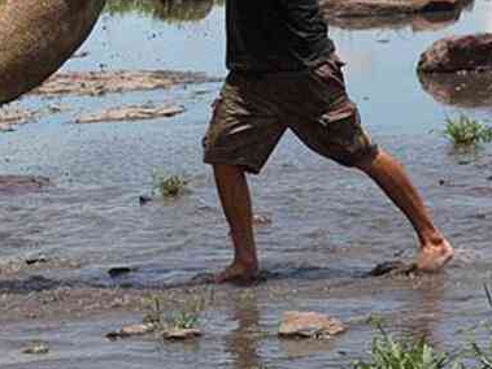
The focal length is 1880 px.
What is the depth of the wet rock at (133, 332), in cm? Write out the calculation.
Opposite edges: (105, 334), (155, 327)
Physical span ≈ 18.0 cm
Apparent span = √((155 − 105)² + (334 − 327)²) = 50 px
Distance = focal length × physical span / apparent span = 1880 × 18.0 / 50 = 676.8 cm
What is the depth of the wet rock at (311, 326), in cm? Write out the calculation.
Opposite edges: (277, 326), (346, 326)
Physical span ≈ 23.6 cm
Apparent span = 346 − 277 = 69 px
Distance = focal length × physical span / apparent span = 1880 × 23.6 / 69 = 643.0 cm
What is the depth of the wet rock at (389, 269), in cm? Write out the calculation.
Opposite edges: (371, 270), (416, 267)
Physical span ≈ 18.6 cm
Apparent span = √((416 − 371)² + (270 − 267)²) = 45 px
Distance = focal length × physical span / apparent span = 1880 × 18.6 / 45 = 777.1 cm
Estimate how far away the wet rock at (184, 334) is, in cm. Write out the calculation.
Opposite edges: (161, 335), (202, 334)
Physical span ≈ 14.2 cm
Apparent span = √((202 − 161)² + (335 − 334)²) = 41 px
Distance = focal length × physical span / apparent span = 1880 × 14.2 / 41 = 651.1 cm
